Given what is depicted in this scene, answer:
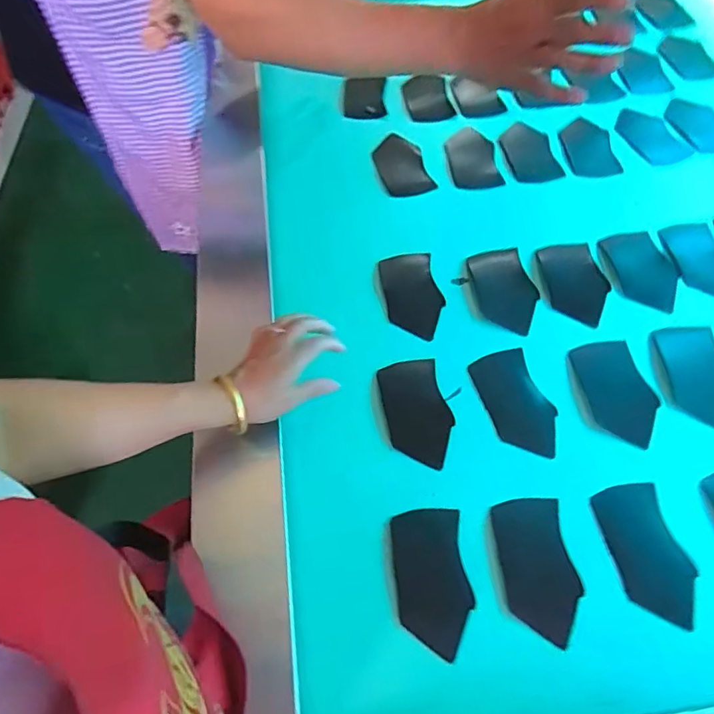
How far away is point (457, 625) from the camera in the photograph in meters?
0.498

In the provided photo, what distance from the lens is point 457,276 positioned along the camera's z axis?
712 millimetres

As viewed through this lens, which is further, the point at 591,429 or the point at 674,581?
the point at 591,429

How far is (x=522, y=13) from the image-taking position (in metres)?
0.502

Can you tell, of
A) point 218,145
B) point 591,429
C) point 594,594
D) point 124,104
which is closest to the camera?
point 594,594

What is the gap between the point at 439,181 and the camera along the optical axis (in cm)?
80.7

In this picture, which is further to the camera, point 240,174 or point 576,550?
point 240,174

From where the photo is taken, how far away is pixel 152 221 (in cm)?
97.6

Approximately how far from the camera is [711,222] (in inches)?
29.31

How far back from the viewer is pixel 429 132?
868 millimetres

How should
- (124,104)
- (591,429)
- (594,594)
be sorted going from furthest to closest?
(124,104)
(591,429)
(594,594)

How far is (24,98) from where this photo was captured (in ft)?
6.318

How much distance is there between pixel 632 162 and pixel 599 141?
0.063 metres

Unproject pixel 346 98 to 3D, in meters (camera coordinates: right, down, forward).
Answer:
(-0.017, -0.425, 0.870)

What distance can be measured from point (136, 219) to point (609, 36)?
1.383 m

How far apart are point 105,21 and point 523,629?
0.867 metres

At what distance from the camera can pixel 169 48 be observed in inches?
29.16

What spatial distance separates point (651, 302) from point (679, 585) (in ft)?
1.136

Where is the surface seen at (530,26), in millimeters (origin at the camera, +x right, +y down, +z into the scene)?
(166, -317, 508)

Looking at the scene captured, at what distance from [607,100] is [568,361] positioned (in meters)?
0.534

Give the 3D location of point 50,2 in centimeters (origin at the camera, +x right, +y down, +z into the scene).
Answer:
(-37.8, -43.6, 65.7)

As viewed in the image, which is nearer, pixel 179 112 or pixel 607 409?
pixel 607 409

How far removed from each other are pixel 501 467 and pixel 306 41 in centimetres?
50.6
